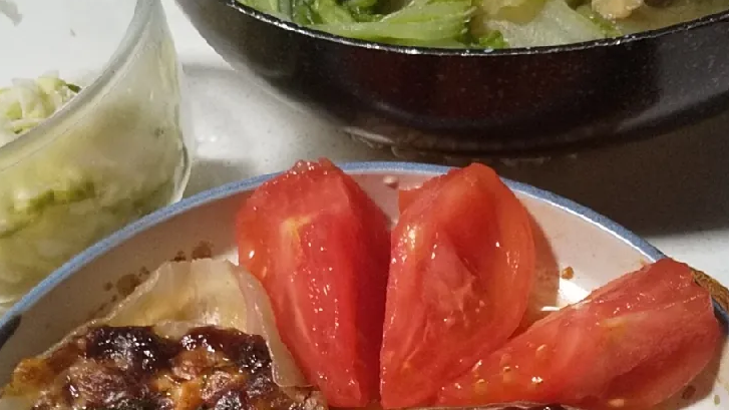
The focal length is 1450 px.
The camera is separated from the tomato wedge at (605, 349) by 28.6 centimetres.
